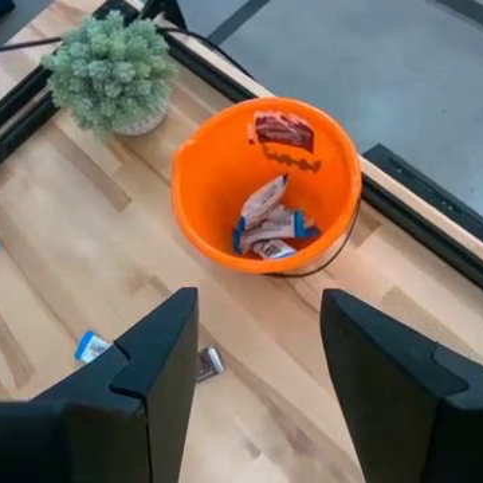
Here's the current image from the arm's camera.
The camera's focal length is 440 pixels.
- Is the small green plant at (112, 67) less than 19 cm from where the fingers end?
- no
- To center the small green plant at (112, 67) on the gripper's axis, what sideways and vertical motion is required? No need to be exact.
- Shift 14 cm left and 6 cm up.
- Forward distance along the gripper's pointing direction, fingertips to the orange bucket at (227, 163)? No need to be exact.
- Approx. 36 cm.
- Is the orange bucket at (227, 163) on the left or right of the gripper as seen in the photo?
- My answer: left.
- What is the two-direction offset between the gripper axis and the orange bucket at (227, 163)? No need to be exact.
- Go 1 cm left and 3 cm down.
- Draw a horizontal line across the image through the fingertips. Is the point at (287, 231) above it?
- Yes.
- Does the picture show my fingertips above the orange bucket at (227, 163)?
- No.
